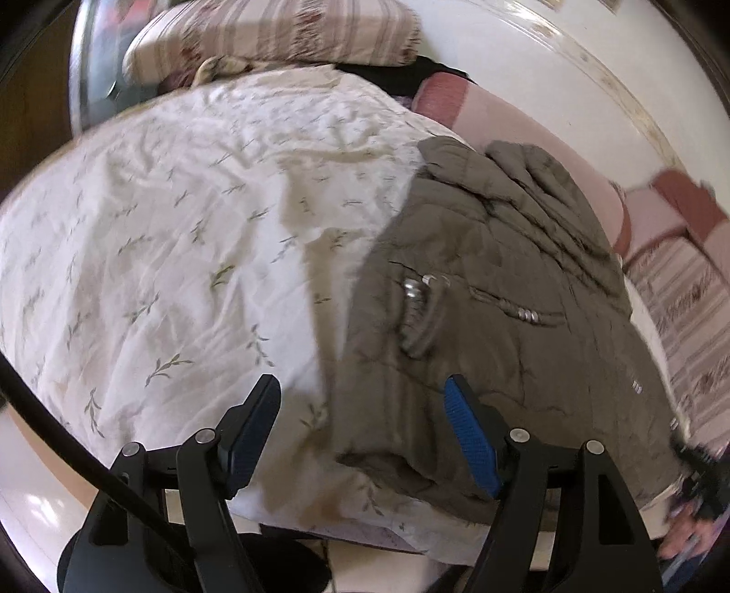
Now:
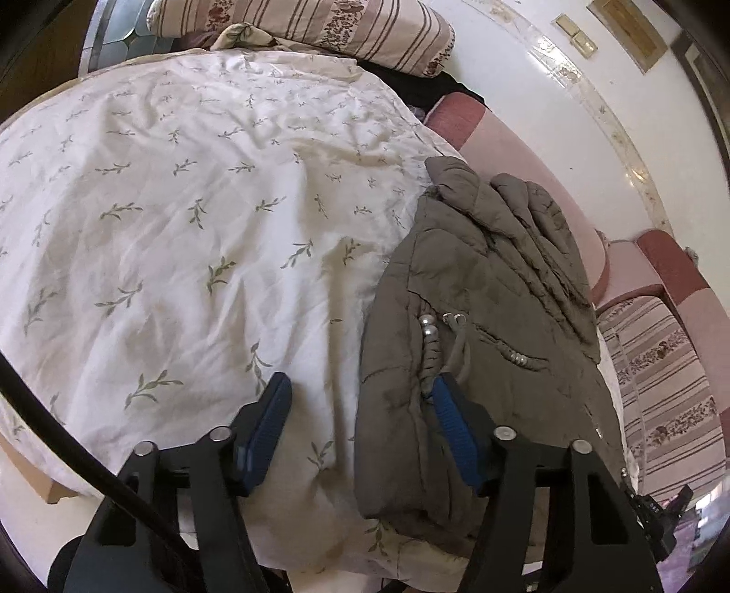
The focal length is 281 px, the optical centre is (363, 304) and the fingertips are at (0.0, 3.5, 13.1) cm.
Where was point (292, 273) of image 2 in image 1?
[281, 264]
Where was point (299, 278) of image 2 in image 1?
[286, 267]
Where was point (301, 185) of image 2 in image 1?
[285, 192]
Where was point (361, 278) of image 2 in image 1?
[349, 261]
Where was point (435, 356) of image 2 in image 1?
[415, 314]
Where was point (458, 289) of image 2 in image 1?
[449, 255]
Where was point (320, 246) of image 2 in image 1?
[303, 238]
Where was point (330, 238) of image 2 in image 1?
[315, 231]
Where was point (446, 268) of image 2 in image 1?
[432, 237]
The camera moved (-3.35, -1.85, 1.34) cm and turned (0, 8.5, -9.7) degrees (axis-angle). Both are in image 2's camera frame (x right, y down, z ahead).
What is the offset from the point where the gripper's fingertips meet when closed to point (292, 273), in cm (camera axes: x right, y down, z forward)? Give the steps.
Same point in image 1: (281, 264)
Lens distortion: small
Without the rotation = (281, 264) rotated by (0, -8.5, 9.7) degrees = (242, 244)
Shift in x = 242 − 292 = -50 px
Pixels from centre = 242 − 363 = -121 px
Depth = (focal length × move right − pixels from centre × move ahead) / shift = (281 × (-3.35) − (-121) × 1.34) / (-50) = (-941.35 − (-162.14)) / (-50) = -779.21 / (-50) = 15.6 cm
Right of the camera = (x − centre x) × depth / focal length = (292 − 363) × 15.6 / 281 = -3.9 cm
Down from the camera = (y − centre y) × depth / focal length = (273 − 304) × 15.6 / 281 = -1.7 cm
Offset = (right, down, depth) − fingertips = (-3.9, -1.7, 15.6) − (0.0, 3.5, 13.1) = (-3.9, -5.2, 2.5) cm
Between the fingers? no
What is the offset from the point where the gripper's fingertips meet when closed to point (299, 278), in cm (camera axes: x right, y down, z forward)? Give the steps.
Same point in image 1: (286, 267)
Lens distortion: small
Without the rotation = (286, 267) rotated by (0, -8.5, 9.7) degrees = (247, 248)
Shift in x = 247 − 299 = -52 px
Pixels from centre = 247 − 363 = -116 px
Depth = (focal length × move right − pixels from centre × move ahead) / shift = (281 × (-3.35) − (-116) × 1.34) / (-52) = (-941.35 − (-155.44)) / (-52) = -785.91 / (-52) = 15.1 cm
Right of the camera = (x − centre x) × depth / focal length = (299 − 363) × 15.1 / 281 = -3.4 cm
Down from the camera = (y − centre y) × depth / focal length = (278 − 304) × 15.1 / 281 = -1.4 cm
Offset = (right, down, depth) − fingertips = (-3.4, -1.4, 15.1) − (0.0, 3.5, 13.1) = (-3.4, -4.9, 2.0) cm
Between the fingers? no
